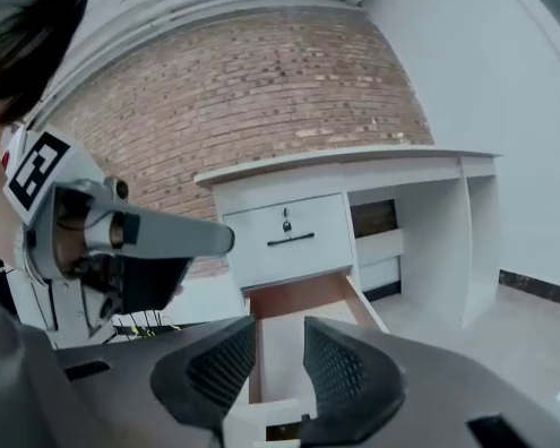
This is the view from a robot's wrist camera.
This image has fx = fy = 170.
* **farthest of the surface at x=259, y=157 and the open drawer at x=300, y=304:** The surface at x=259, y=157
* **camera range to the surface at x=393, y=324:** 27.6 inches
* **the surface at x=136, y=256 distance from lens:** 3.6 inches
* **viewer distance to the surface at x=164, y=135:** 36.2 inches
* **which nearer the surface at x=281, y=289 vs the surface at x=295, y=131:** The surface at x=281, y=289
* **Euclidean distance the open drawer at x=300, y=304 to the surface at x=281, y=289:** 3.4 inches
